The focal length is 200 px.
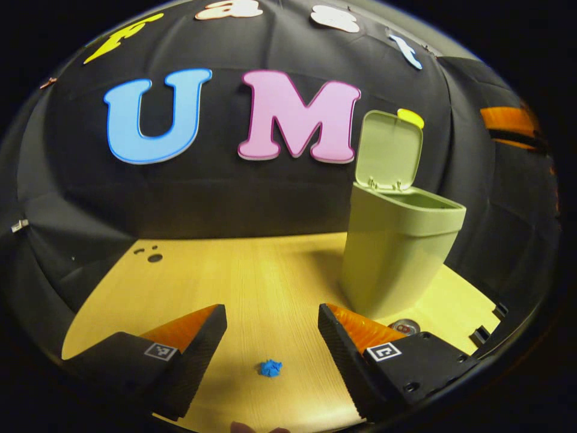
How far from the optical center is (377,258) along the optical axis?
0.987 ft

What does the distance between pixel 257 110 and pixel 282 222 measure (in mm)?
381

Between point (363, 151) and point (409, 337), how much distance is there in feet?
1.25

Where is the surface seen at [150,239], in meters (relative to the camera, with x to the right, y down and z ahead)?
(-0.490, 0.090, 0.557)

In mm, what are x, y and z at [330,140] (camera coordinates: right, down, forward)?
(123, -241, 495)

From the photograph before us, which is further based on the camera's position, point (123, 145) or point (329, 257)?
point (329, 257)

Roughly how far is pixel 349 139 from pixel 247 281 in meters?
0.52

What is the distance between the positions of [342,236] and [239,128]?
533mm

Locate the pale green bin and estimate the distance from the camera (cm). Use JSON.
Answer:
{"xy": [395, 252], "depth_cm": 26.2}

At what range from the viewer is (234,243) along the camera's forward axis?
1.975 feet

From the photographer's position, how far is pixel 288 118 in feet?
1.44

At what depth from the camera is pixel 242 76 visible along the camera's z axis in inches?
13.90

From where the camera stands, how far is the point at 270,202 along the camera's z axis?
55.8 centimetres

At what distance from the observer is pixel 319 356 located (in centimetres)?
24.6

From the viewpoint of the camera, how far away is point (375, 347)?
66mm

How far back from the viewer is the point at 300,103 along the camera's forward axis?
0.42 metres

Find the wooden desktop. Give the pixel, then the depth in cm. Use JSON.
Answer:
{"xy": [245, 276], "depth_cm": 45.2}

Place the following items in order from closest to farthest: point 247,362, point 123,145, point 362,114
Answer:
point 247,362
point 123,145
point 362,114

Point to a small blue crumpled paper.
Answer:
[270,367]

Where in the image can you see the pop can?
(405, 327)

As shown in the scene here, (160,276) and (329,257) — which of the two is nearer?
(160,276)
